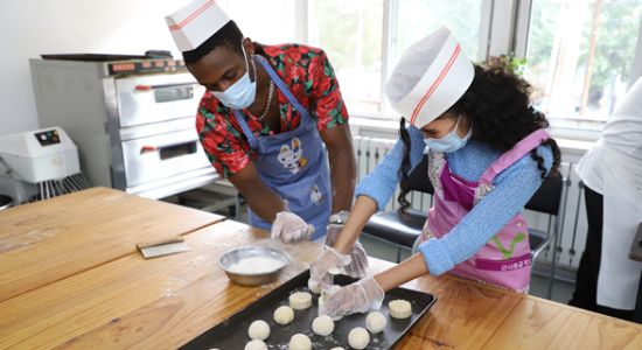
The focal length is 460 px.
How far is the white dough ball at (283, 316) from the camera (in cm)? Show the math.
Edges: (273, 315), (294, 315)
Real size ≈ 5.1 cm
Apparent size = 294 - 273 = 21 px
Distance = focal length × real size / apparent size = 460 × 5.1 / 21 = 111.7 cm
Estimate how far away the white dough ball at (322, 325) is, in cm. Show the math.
Edges: (311, 325), (334, 325)
Real size ≈ 5.3 cm
Apparent size = 334 - 311 = 23 px
Distance = focal length × real size / apparent size = 460 × 5.3 / 23 = 106.0 cm
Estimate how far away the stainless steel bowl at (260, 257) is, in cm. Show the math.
Edges: (217, 261), (290, 261)
Real size ≈ 21.8 cm
Apparent size = 290 - 217 = 73 px
Distance = focal length × real size / apparent size = 460 × 21.8 / 73 = 137.4 cm
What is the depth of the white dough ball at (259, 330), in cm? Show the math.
Edges: (247, 330), (270, 330)
Real size ≈ 5.2 cm
Apparent size = 270 - 247 = 23 px
Distance = focal length × real size / apparent size = 460 × 5.2 / 23 = 104.0 cm
